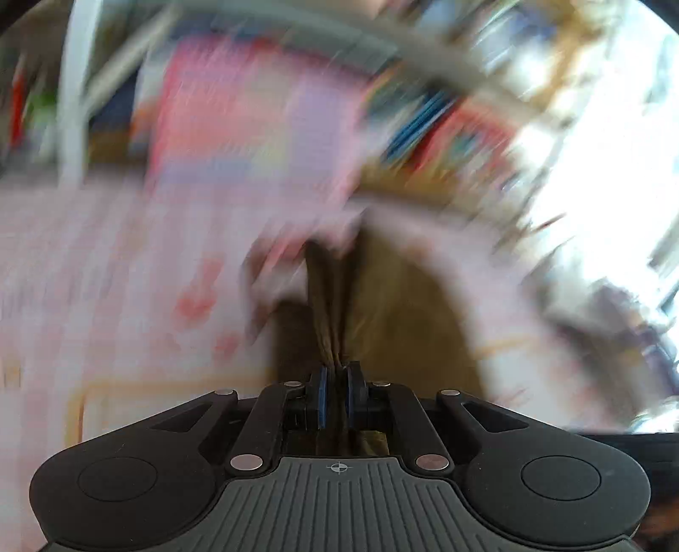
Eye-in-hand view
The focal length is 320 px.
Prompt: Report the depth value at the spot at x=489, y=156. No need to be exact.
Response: It's about 59 centimetres away.

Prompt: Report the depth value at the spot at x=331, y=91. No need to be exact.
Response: It's about 43 centimetres away.

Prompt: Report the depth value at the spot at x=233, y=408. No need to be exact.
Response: It's about 9 centimetres away.

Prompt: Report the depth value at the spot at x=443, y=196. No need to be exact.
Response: It's about 61 centimetres away.

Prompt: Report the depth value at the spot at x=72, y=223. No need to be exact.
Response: It's about 26 centimetres away.

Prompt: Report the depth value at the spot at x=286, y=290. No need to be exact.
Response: It's about 30 centimetres away.

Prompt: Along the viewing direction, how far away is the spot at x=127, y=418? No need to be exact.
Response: That's 16 centimetres.

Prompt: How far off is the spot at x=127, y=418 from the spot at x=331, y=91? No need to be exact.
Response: My estimate is 50 centimetres.

